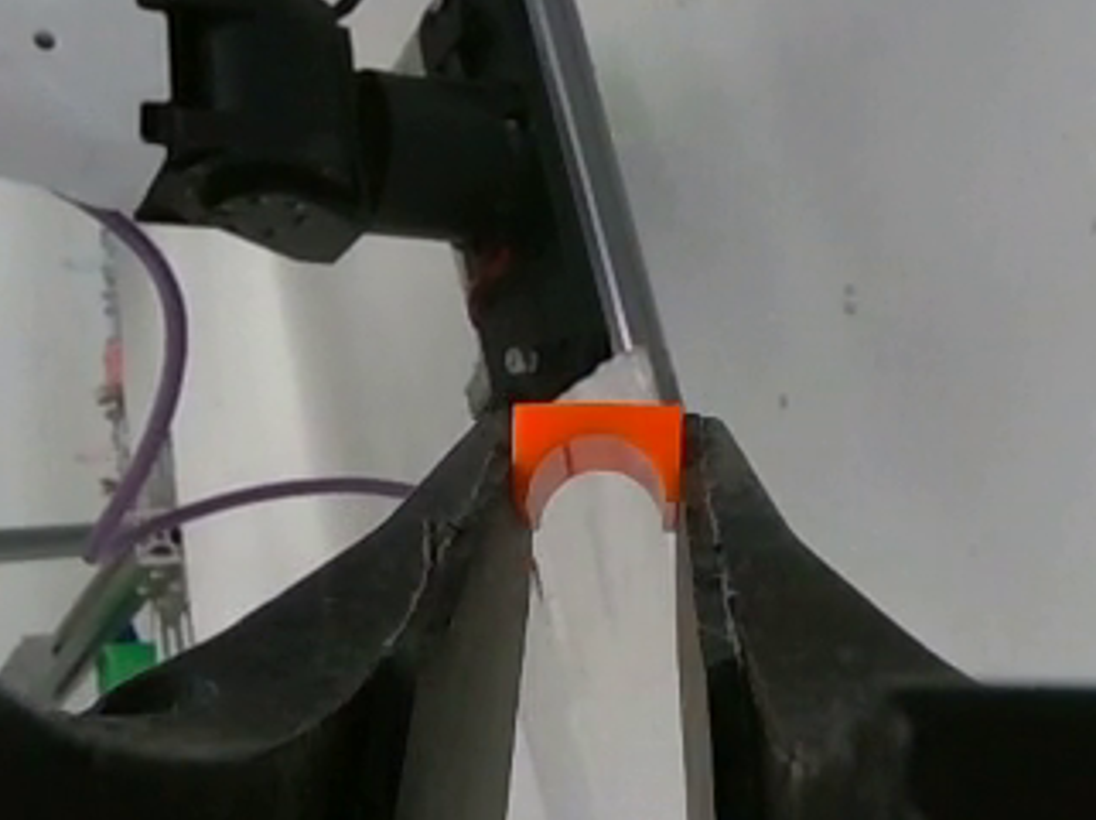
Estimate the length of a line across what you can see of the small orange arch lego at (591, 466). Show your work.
Real span ≈ 1.6 cm
Opposite edges: (513, 466), (681, 466)
Apparent span = 681 − 513 = 168 px
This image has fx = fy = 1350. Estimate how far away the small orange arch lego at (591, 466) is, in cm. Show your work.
Distance from the camera = focal length × real span ÷ apparent span = 1350 × 1.6 ÷ 168 = 12.9 cm
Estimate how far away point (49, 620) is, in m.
2.106
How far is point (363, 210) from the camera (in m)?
0.471
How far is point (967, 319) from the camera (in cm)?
34.6
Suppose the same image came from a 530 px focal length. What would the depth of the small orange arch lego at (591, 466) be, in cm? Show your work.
Distance from the camera = focal length × real span ÷ apparent span = 530 × 1.6 ÷ 168 = 5.0 cm
